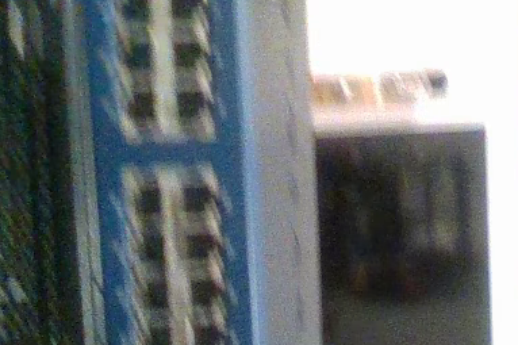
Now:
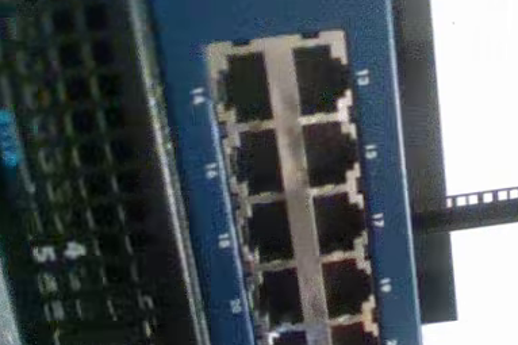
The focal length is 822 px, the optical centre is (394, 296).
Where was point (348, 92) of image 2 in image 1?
[219, 206]
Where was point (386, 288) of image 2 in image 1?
[236, 343]
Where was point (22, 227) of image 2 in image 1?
out of view
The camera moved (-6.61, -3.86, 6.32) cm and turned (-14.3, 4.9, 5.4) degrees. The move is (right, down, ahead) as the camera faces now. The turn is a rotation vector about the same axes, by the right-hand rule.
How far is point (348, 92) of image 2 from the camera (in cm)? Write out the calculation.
Match in image 1: (219, 206)
Lens distortion: small
Corrected for the turn = (219, 206) rotated by (14.3, -4.9, -5.4) degrees = (112, 6)
Shift in x = 112 - 348 = -236 px
Pixels from centre = 112 - 394 = -282 px
Depth = (focal length * move right - pixels from centre * move ahead) / shift = (822 * (-6.61) - (-282) * 6.32) / (-236) = (-5433.42 - (-1782.24)) / (-236) = -3651.18 / (-236) = 15.5 cm
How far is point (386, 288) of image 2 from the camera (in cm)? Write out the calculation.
Match in image 1: (236, 343)
Lens distortion: small
Corrected for the turn = (236, 343) rotated by (14.3, -4.9, -5.4) degrees = (154, 154)
Shift in x = 154 - 386 = -232 px
Pixels from centre = 154 - 394 = -240 px
Depth = (focal length * move right - pixels from centre * move ahead) / shift = (822 * (-6.61) - (-240) * 6.32) / (-232) = (-5433.42 - (-1516.8)) / (-232) = -3916.62 / (-232) = 16.9 cm
